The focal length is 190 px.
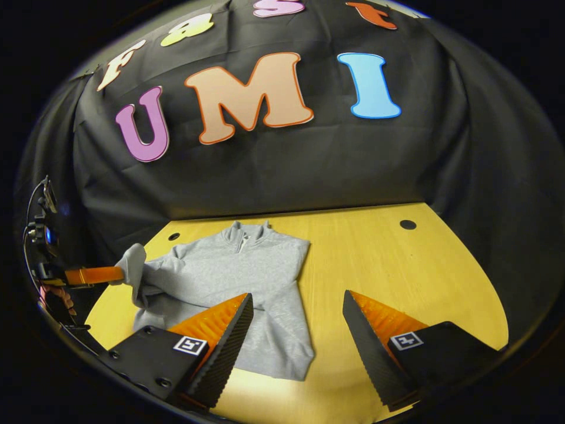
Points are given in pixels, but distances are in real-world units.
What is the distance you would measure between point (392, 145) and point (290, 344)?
25.22 inches

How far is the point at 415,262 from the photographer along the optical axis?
35.1 centimetres

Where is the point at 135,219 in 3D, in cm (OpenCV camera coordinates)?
(-64.7, 3.0, 63.4)

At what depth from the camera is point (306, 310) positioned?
0.313 m

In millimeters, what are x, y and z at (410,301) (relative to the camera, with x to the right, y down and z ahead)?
(248, 200, 265)

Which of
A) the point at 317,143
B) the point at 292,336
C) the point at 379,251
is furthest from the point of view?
the point at 317,143

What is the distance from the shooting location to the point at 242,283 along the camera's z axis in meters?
0.386

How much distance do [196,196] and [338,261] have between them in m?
0.558

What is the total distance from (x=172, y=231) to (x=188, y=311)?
0.445m

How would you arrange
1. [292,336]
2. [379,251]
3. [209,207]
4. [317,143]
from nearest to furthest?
[292,336] < [379,251] < [317,143] < [209,207]

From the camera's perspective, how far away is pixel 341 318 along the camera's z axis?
281 millimetres

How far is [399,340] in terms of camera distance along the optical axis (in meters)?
0.058

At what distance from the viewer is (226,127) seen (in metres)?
0.521

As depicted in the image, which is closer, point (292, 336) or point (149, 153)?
point (292, 336)

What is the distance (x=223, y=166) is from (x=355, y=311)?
0.599 meters

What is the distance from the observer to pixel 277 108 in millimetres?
471

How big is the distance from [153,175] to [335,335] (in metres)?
0.782

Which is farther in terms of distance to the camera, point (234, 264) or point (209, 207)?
point (209, 207)

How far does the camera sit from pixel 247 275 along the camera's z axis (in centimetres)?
40.8

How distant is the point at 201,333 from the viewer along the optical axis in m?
0.079

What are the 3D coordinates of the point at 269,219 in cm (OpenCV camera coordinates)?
(-4.4, 3.1, 64.8)

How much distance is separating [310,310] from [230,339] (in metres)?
0.278
